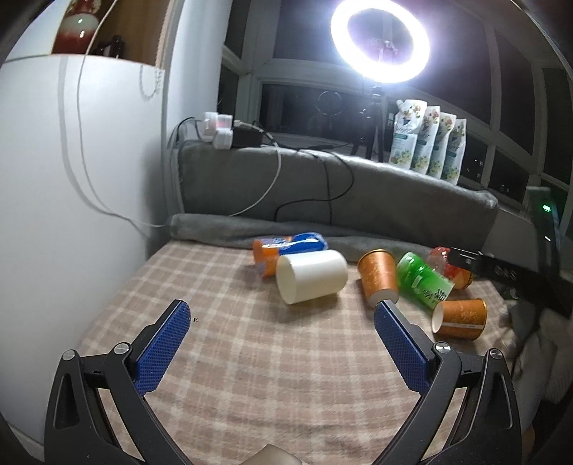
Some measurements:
### What's the camera's distance to the grey rolled blanket at [229, 229] in mm?
439

### For this image, determine the depth of the checked tablecloth at [250, 375]. Report lengths in mm.
214

### What's the camera depth reading for the white cup at [311, 275] in mm?
302

### Estimate how far from the lens the spot at [102, 278] is. Report lengths in mm.
298

### Of the green bottle at [422, 282] and the spot at [347, 91], which is a longer way from the camera?
spot at [347, 91]

